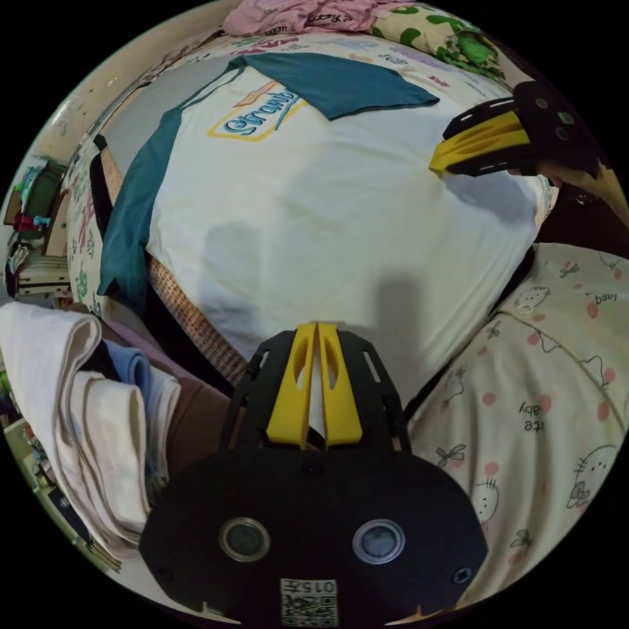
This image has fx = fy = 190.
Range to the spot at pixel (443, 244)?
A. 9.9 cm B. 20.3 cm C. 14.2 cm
B
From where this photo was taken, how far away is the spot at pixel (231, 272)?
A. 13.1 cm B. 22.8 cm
B
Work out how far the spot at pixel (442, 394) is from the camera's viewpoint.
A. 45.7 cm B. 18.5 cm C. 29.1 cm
B
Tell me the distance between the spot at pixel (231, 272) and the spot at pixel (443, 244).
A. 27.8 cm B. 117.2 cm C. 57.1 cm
A
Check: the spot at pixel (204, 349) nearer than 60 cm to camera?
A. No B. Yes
B
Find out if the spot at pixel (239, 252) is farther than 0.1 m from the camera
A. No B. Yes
B
